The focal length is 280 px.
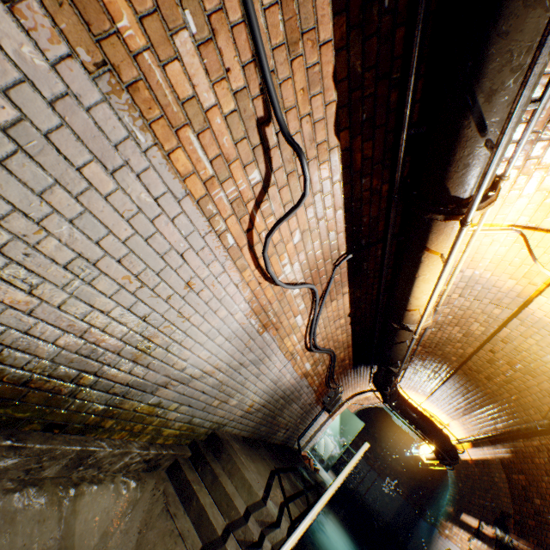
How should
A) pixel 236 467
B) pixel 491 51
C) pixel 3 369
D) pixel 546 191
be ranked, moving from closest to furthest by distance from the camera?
1. pixel 491 51
2. pixel 3 369
3. pixel 546 191
4. pixel 236 467

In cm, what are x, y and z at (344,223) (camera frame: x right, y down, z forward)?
(67, -50, 267)

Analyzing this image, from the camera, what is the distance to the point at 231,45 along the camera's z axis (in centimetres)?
130

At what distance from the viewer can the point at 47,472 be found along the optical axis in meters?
1.83

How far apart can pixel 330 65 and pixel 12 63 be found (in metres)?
1.47

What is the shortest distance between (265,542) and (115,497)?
61.9 inches

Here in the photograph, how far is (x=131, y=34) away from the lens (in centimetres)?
107

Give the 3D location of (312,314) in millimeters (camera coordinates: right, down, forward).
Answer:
(494, 517, 3633)

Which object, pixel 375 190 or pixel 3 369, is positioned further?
pixel 375 190

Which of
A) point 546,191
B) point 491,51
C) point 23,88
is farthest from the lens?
point 546,191

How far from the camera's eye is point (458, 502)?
9.20 m

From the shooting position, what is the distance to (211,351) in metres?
2.59

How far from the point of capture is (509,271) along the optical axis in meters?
3.23

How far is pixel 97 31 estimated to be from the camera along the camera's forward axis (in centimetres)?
101

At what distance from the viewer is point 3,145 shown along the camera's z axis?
3.30 feet

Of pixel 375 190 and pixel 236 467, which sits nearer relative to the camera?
pixel 375 190

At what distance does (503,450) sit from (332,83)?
8.47 meters

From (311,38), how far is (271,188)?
841mm

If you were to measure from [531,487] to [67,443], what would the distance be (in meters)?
8.03

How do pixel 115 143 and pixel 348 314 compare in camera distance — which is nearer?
pixel 115 143

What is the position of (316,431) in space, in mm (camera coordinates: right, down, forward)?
(1346, 5066, 8883)

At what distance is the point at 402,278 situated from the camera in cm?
279

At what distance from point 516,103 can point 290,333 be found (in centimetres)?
291
